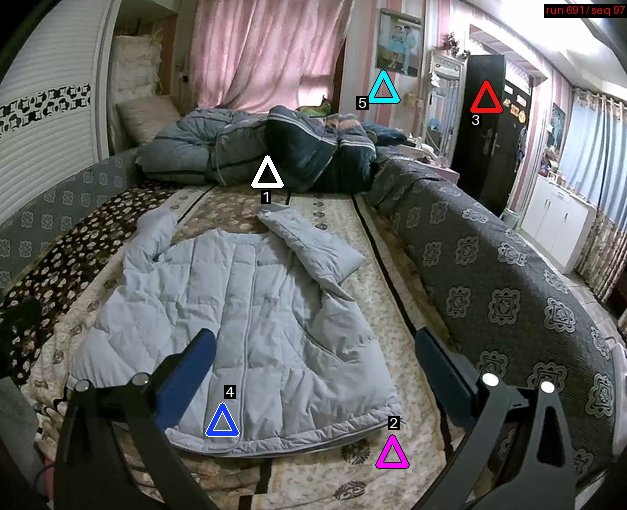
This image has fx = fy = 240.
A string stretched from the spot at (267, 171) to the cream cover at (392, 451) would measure 124 cm.
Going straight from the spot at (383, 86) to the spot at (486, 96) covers 108 cm.
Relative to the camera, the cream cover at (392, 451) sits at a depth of 27 cm.
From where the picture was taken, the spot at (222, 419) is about 27 cm away.
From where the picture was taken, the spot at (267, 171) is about 119 cm away.
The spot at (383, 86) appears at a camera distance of 169 cm.
